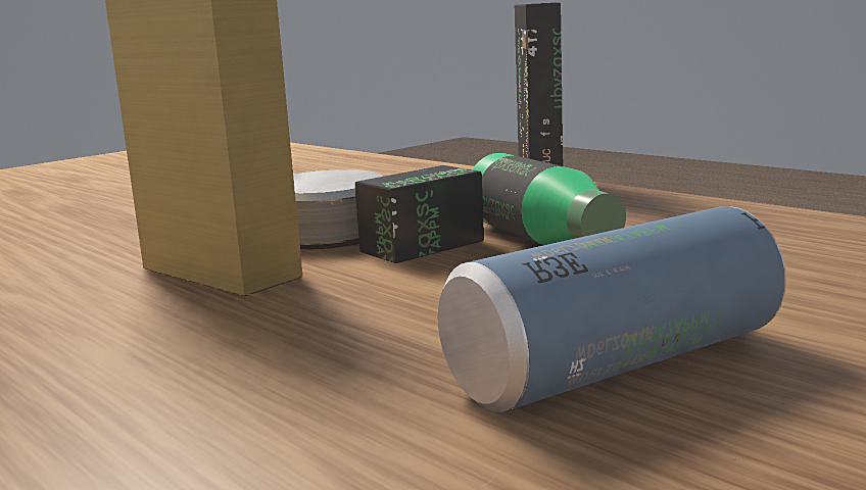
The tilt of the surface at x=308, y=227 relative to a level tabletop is 90°.
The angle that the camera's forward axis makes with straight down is 75°.
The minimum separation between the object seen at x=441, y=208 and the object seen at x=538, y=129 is 11.0 centimeters.
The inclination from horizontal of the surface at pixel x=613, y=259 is 33°.
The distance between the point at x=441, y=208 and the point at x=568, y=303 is 22.4 centimeters.
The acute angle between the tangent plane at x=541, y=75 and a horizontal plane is 90°.
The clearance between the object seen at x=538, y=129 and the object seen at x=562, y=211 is 6.9 centimeters.
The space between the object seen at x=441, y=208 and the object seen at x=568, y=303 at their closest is 15.6 centimeters.
